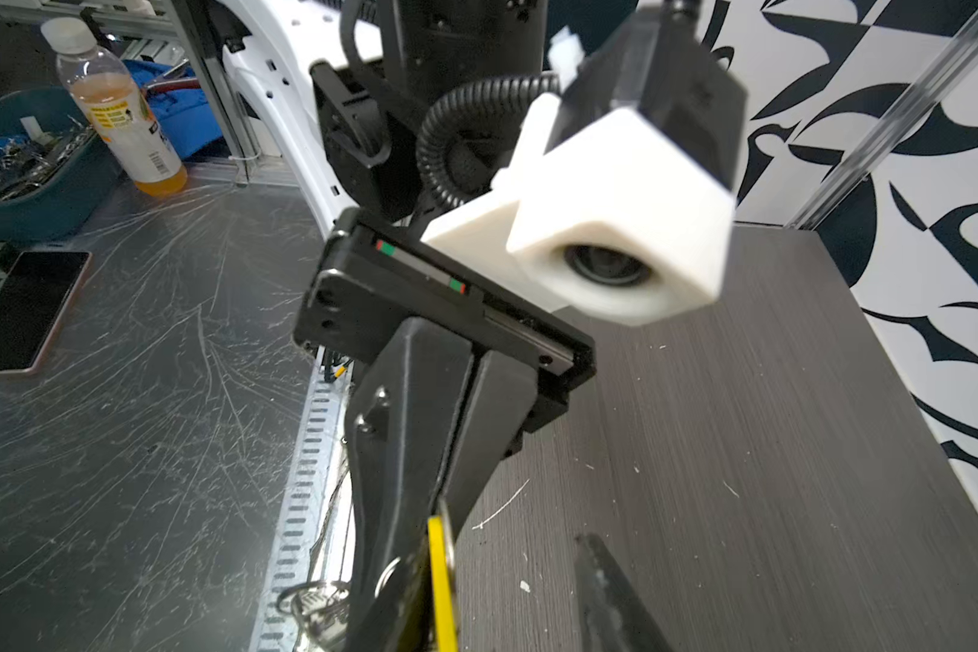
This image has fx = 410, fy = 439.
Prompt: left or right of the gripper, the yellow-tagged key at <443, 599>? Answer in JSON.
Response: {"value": "left"}

